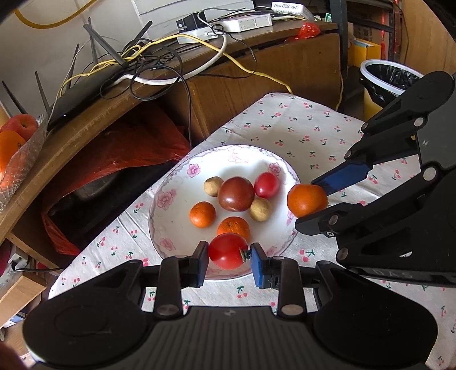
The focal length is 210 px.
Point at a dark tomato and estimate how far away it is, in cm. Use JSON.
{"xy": [236, 193], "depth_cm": 22.1}
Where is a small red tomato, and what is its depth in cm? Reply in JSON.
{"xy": [266, 185], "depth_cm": 22.6}
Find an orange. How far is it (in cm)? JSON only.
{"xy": [307, 200], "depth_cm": 13.9}
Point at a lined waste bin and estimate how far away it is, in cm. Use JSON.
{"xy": [388, 77], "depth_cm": 44.6}
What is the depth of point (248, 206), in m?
0.226
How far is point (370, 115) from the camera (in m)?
0.467
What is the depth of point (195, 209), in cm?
23.2
